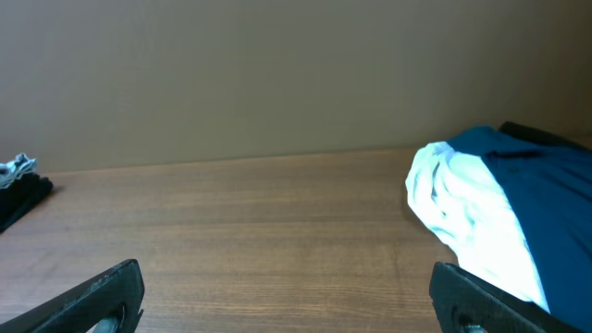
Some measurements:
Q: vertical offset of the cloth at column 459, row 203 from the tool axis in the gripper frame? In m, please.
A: down by 0.134
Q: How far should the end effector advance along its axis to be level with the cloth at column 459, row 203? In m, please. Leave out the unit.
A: 0.259
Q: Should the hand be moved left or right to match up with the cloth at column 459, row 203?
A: right
